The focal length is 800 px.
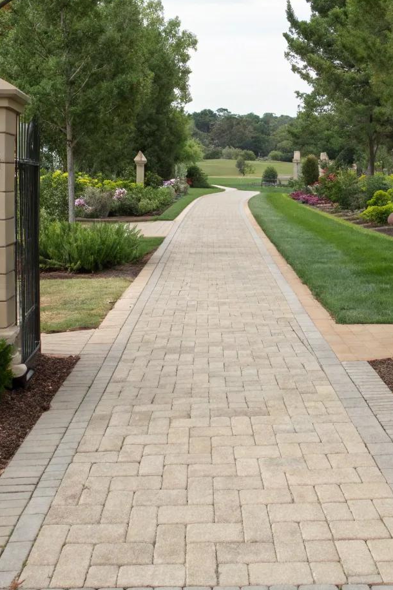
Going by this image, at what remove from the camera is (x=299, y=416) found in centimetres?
582

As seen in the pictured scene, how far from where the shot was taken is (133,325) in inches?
364

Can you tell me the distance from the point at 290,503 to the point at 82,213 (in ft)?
67.7

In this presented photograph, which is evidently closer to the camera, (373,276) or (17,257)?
(17,257)

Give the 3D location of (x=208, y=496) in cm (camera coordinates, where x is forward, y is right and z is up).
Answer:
(444, 7, -108)

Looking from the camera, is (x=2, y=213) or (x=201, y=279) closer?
(x=2, y=213)

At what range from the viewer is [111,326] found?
30.2ft

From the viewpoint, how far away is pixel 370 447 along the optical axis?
517 cm

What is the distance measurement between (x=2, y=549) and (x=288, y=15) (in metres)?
35.9

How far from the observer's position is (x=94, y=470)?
4.85 meters

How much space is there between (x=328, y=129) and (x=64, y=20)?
20.3 metres

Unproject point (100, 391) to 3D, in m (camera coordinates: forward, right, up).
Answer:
(6.58, -0.77, -0.76)

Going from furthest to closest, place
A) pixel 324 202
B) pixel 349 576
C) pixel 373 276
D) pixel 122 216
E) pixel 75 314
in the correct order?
pixel 324 202
pixel 122 216
pixel 373 276
pixel 75 314
pixel 349 576

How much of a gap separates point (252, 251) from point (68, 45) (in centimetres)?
621

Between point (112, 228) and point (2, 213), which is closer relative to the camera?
point (2, 213)

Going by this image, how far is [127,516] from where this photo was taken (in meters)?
4.20

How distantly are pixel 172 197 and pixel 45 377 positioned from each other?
96.2 feet

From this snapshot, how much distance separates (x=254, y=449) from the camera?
5162 mm

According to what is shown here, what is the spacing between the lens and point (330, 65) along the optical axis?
93.3 ft

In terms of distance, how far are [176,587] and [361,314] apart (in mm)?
6350

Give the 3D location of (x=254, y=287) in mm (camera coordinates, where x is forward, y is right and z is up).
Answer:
(12019, 860, 110)

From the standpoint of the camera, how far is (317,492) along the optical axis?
447 cm

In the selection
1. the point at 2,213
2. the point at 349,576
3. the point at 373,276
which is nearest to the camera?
the point at 349,576
